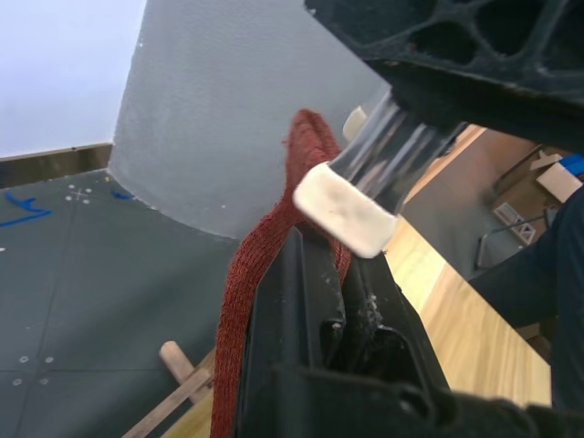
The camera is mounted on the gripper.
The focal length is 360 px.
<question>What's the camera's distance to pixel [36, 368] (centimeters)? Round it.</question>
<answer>69</answer>
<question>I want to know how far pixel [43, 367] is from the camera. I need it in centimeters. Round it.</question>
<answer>70</answer>
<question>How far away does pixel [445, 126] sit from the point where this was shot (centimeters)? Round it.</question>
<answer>6</answer>
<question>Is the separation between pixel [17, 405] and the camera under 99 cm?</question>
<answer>Yes.</answer>
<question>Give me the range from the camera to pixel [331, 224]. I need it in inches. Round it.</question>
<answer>3</answer>
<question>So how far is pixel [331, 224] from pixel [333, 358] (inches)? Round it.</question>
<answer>1</answer>
